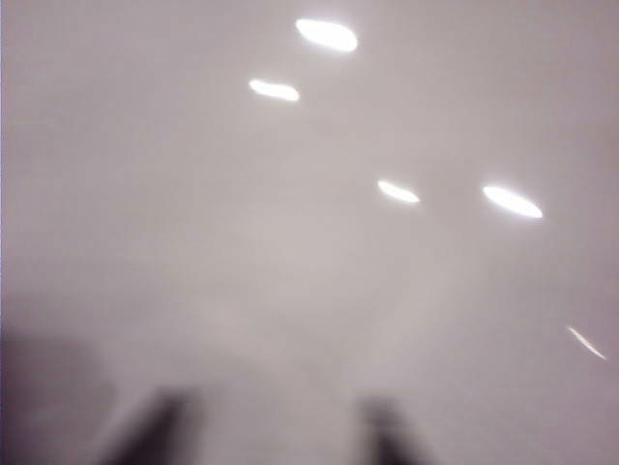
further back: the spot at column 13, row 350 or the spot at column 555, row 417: spot at column 555, row 417
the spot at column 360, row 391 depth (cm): 23.2
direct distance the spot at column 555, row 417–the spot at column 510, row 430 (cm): 3.2
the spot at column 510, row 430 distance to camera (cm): 26.0
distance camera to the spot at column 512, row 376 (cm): 25.7
